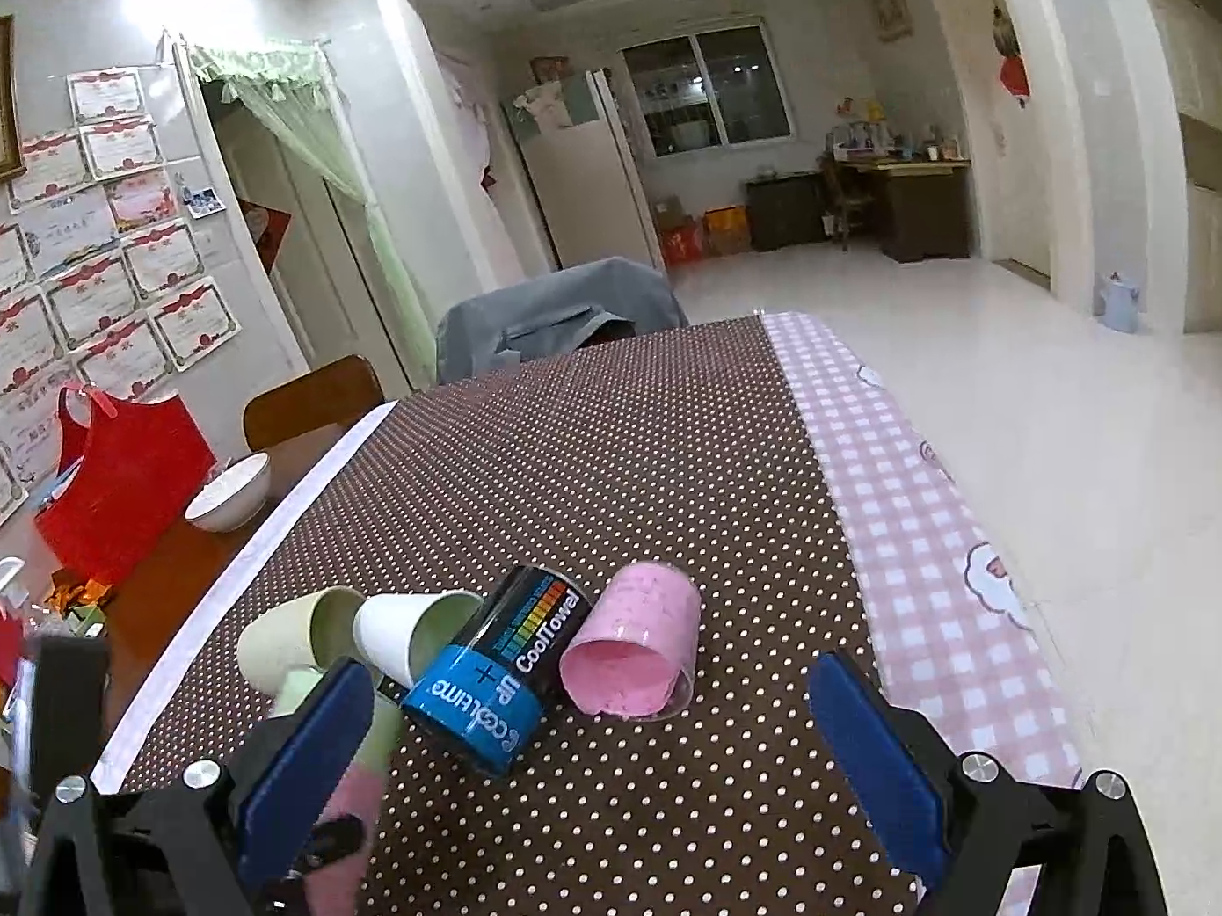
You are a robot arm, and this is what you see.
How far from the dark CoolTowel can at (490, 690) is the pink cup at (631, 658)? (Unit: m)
The 3D distance between the pink cup at (631, 658) and the dark CoolTowel can at (490, 690) comes to 0.070m.

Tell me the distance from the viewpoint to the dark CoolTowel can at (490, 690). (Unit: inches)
Measured from the camera, the dark CoolTowel can at (490, 690) is 9.8in away.

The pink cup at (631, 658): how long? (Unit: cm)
The true length of the pink cup at (631, 658), not its pixel size, is 8.4cm.

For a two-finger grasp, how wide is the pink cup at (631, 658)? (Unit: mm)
The pink cup at (631, 658) has a width of 58mm.

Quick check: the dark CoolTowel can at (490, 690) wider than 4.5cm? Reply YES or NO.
YES

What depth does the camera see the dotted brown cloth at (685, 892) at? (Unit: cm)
The dotted brown cloth at (685, 892) is at a depth of 18.8cm.

